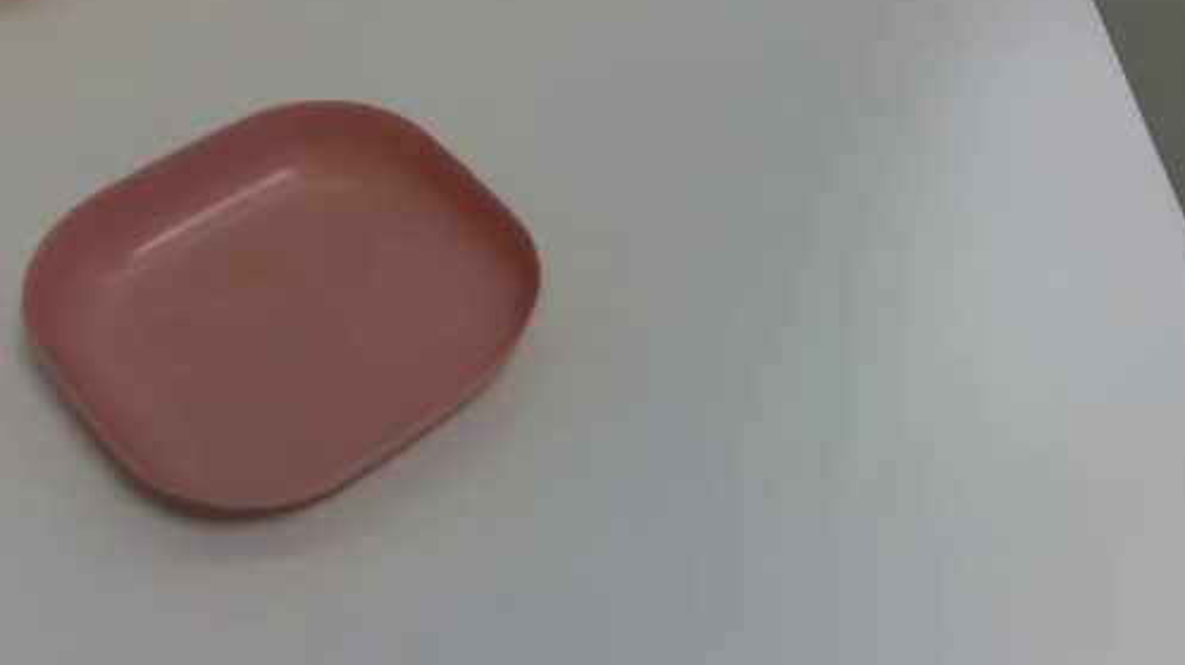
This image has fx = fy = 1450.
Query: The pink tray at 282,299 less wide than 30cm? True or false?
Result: True.
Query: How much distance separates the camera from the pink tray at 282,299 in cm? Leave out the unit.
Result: 47.0
